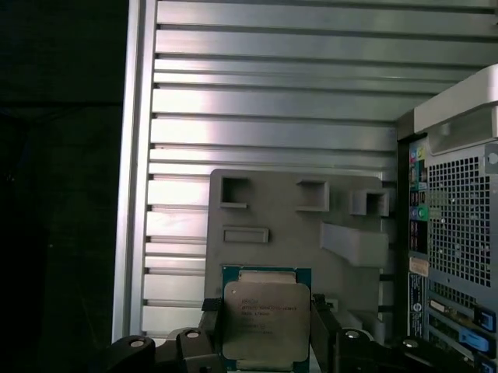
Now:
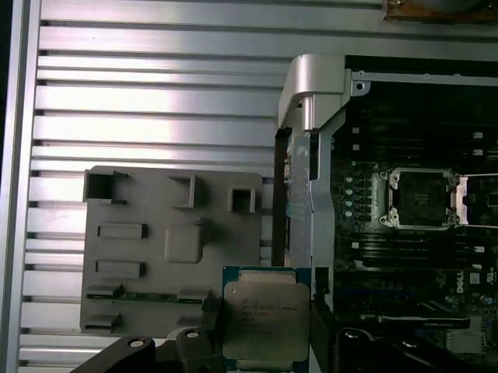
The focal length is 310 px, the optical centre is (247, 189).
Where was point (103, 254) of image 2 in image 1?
[226, 258]
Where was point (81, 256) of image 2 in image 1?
[202, 260]
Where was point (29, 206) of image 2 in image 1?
[147, 210]
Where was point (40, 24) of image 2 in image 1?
[156, 28]
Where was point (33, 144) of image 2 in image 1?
[150, 148]
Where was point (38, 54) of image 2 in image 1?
[154, 58]
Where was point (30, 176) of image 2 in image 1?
[148, 180]
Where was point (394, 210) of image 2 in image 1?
out of view
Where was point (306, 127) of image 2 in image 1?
[497, 135]
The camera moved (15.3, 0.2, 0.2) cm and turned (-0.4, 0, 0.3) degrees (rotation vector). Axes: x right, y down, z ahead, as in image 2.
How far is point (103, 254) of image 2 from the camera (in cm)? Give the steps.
Match in image 1: (226, 258)
Lens distortion: small
With the camera's turn undone = (226, 258) rotated by (0.4, 0, -0.3) degrees = (226, 256)
Parallax in x = 226 - 103 = 123 px
Pixels from centre = 226 - 247 = -21 px
Depth = (focal length * move right - pixels from centre * move ahead) / parallax = (310 * 15.3 - (-21) * 0.2) / 123 = (4743 - (-4.2)) / 123 = 4747.2 / 123 = 38.6 cm
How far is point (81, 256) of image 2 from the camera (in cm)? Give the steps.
Match in image 1: (202, 260)
Lens distortion: small
With the camera's turn undone = (202, 260) rotated by (0.4, 0, -0.3) degrees = (202, 258)
Parallax in x = 202 - 81 = 121 px
Pixels from centre = 202 - 247 = -45 px
Depth = (focal length * move right - pixels from centre * move ahead) / parallax = (310 * 15.3 - (-45) * 0.2) / 121 = (4743 - (-9)) / 121 = 4752 / 121 = 39.3 cm
